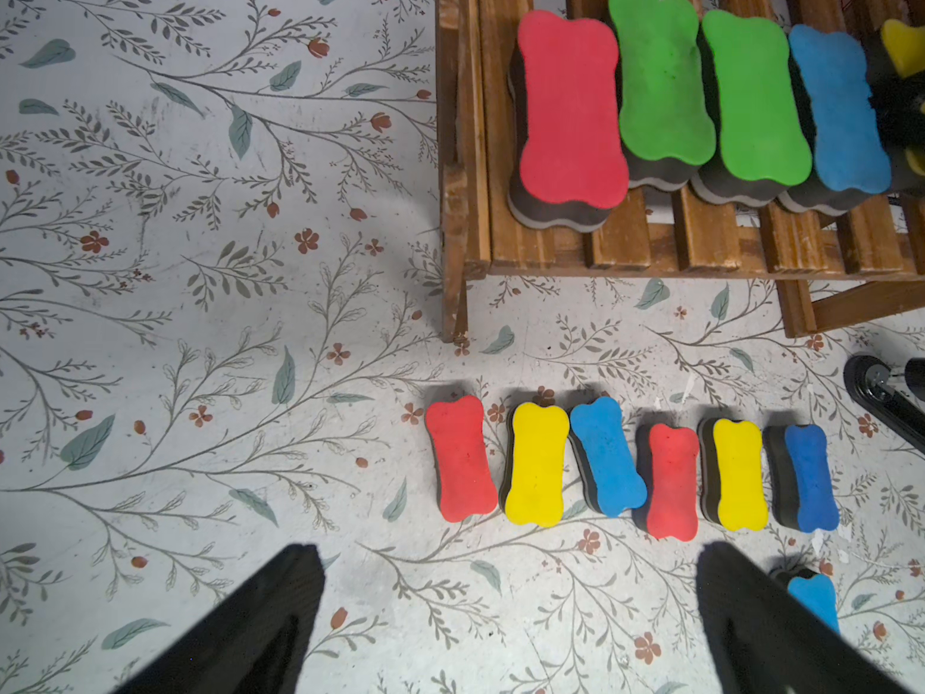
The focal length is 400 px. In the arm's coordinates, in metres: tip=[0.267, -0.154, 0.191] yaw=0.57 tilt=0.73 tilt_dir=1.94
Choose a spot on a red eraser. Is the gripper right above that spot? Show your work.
Red eraser: at (469, 494)
Going straight down, the gripper lands at: (456, 490)
Gap right in the image ≈ 0.008 m
Gap up in the image ≈ -0.003 m
Image right, in the arm's axes = (cos(yaw), sin(yaw)) = (cos(0.57), sin(0.57)) = (0.842, 0.540)
Image up, in the arm's axes = (-sin(yaw), cos(yaw)) = (-0.540, 0.842)
Move = gap right × image right + gap up × image up = 0.008 × (0.842, 0.540) + (-0.003) × (-0.540, 0.842) = (0.008, 0.002) m
Target = tip + move = (0.267, -0.154) + (0.008, 0.002) = (0.275, -0.152) m
Length of the move = √(0.008² + 0.002²) = 0.008 m
Lined up (within 0.02 m)? 0.008 < 0.02, so yes
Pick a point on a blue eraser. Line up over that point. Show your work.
Blue eraser: at (616, 487)
Going straight down, the gripper lands at: (456, 490)
Gap right in the image ≈ 0.106 m
Gap up in the image ≈ 0.000 m
Image right, in the arm's axes = (cos(yaw), sin(yaw)) = (cos(0.57), sin(0.57)) = (0.842, 0.540)
Image up, in the arm's axes = (-sin(yaw), cos(yaw)) = (-0.540, 0.842)
Move = gap right × image right + gap up × image up = 0.106 × (0.842, 0.540) + 0.000 × (-0.540, 0.842) = (0.089, 0.057) m
Target = tip + move = (0.267, -0.154) + (0.089, 0.057) = (0.356, -0.097) m
Length of the move = √(0.089² + 0.057²) = 0.106 m
Lined up before the move (within 0.02 m)? 0.106 ≥ 0.02, so no
